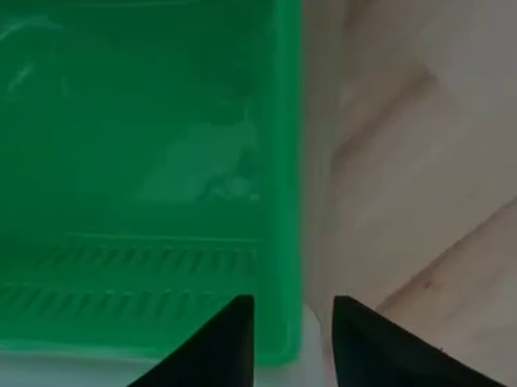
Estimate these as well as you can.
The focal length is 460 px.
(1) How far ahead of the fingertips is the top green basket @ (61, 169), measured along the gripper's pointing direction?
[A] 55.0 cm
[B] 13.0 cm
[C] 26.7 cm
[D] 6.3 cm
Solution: [B]
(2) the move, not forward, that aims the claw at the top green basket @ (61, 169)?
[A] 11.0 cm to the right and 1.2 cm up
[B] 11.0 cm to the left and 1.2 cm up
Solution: [B]
